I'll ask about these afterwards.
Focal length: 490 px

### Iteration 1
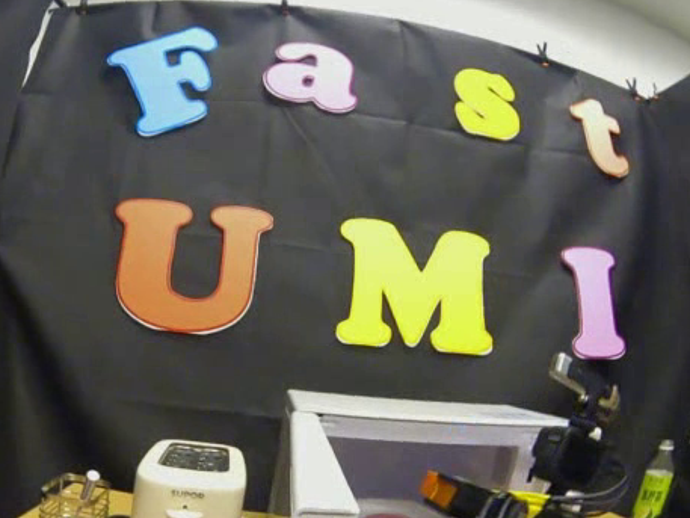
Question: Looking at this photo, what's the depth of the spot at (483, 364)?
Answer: Approximately 0.972 m.

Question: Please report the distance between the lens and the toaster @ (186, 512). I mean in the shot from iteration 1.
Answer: About 0.380 m from the camera.


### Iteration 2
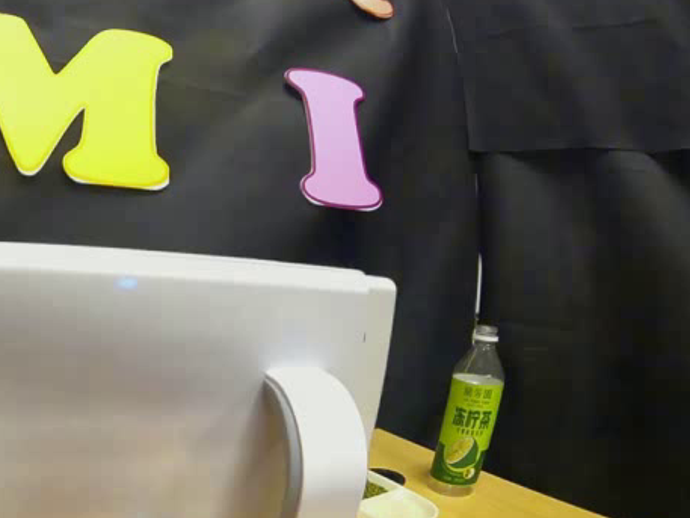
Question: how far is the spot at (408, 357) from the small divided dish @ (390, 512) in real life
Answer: approx 0.503 m

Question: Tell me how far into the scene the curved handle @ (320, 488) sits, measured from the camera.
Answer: 0.122 m from the camera.

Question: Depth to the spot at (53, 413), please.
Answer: The depth is 0.105 m.

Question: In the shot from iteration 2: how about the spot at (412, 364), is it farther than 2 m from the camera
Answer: No.

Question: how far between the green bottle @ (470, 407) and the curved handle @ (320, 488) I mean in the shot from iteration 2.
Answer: Close to 0.393 m.

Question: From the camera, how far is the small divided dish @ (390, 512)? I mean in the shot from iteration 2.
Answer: Approximately 0.390 m.

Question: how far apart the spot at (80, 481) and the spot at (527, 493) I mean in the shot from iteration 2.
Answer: About 0.561 m.

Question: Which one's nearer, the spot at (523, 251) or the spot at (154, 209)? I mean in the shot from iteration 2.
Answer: Pretty sure it's the spot at (154, 209).

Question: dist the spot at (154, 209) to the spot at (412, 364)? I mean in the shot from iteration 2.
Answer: It comes to 0.567 m.

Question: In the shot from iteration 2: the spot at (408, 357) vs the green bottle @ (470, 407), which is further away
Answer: Farther: the spot at (408, 357)

